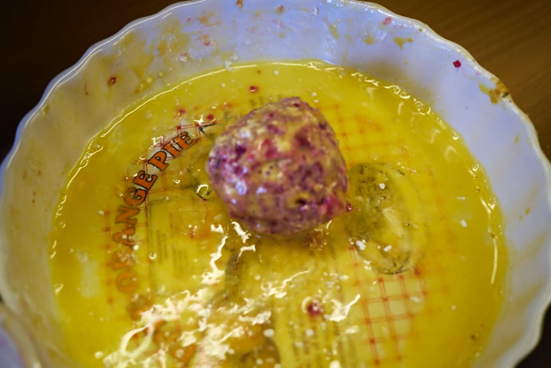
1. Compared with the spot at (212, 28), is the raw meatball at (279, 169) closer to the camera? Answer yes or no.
Yes.
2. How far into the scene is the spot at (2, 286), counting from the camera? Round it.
Around 0.27 metres.
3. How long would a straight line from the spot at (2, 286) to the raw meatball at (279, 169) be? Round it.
Around 0.11 metres.
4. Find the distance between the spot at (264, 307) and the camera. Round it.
Around 0.29 metres.
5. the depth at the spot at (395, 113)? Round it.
Around 0.34 metres.
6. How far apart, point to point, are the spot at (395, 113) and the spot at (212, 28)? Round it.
Around 0.10 metres.
